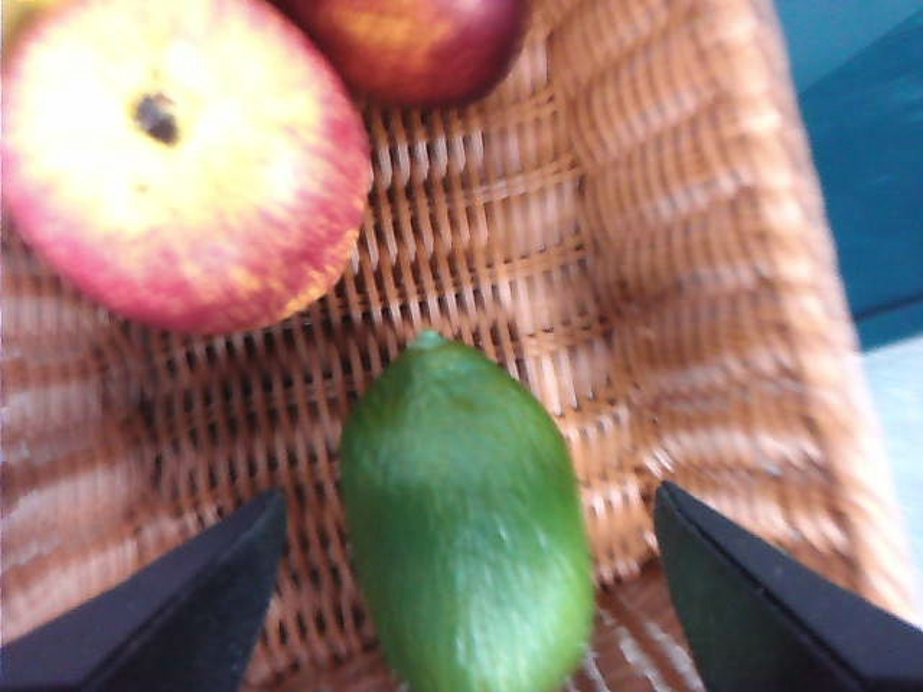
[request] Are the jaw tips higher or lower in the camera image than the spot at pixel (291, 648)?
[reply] Higher.
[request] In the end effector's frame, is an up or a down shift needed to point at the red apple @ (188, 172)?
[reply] Up.
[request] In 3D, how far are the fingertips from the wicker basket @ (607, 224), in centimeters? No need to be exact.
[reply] 10 cm.
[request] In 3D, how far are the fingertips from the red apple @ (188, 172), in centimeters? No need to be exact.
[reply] 8 cm.
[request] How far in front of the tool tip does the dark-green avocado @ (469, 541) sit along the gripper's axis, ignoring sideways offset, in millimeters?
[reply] 6 mm.
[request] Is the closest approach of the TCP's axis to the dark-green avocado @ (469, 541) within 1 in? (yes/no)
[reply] Yes.
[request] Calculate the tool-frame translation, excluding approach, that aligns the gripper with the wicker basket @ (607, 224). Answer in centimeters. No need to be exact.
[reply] 4 cm right / 4 cm up.
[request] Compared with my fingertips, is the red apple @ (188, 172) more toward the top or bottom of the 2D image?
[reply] Top.
